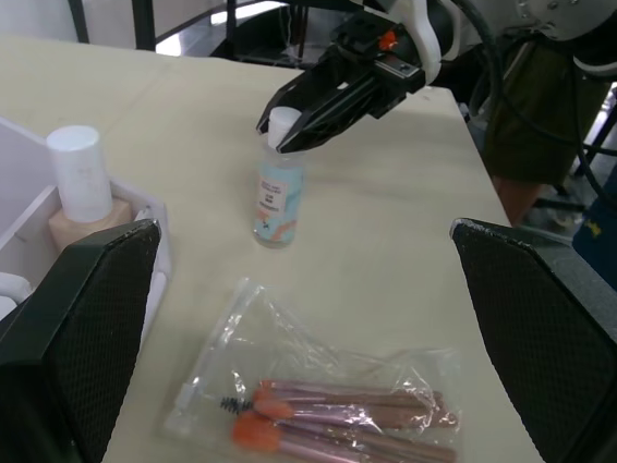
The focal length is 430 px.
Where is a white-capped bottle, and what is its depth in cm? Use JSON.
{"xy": [281, 174], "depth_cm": 28.5}
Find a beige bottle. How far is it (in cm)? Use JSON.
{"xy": [89, 209], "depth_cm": 21.6}
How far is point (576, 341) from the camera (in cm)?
6.2
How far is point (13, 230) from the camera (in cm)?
19.3
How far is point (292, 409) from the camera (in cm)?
21.6
